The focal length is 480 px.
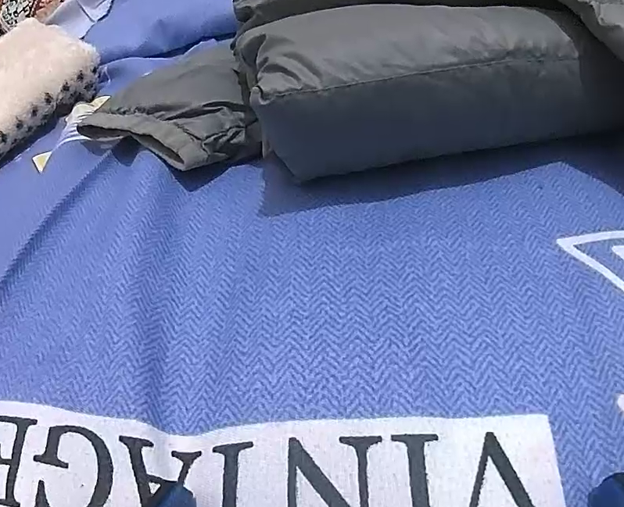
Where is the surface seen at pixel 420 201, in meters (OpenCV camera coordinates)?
(0.039, -0.020, 0.173)

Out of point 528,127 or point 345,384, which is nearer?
point 345,384

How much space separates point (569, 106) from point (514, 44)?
0.037m

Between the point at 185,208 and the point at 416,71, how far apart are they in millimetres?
103

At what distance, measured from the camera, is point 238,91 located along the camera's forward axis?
0.233 meters

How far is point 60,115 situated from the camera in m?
0.346

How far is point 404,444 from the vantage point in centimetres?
10.5

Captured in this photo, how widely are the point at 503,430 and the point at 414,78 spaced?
0.126 m

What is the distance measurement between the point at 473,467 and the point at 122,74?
0.400m

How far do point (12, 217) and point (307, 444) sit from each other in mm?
223

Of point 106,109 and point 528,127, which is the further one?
point 106,109

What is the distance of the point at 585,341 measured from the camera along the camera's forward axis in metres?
0.117

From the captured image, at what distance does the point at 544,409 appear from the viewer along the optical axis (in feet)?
0.343

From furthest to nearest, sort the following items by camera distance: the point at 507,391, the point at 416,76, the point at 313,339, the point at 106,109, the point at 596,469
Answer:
the point at 106,109
the point at 416,76
the point at 313,339
the point at 507,391
the point at 596,469

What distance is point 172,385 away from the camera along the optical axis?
129mm

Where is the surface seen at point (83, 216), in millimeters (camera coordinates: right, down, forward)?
(-104, -21, 201)

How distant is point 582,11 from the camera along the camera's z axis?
0.159 metres

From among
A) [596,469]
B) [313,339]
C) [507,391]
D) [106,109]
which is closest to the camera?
[596,469]

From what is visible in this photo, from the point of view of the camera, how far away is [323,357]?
128 millimetres

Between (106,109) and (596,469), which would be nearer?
(596,469)

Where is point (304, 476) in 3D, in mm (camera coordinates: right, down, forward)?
(-3, 51, 103)

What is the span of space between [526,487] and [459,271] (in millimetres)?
71

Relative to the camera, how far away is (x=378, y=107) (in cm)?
17.3
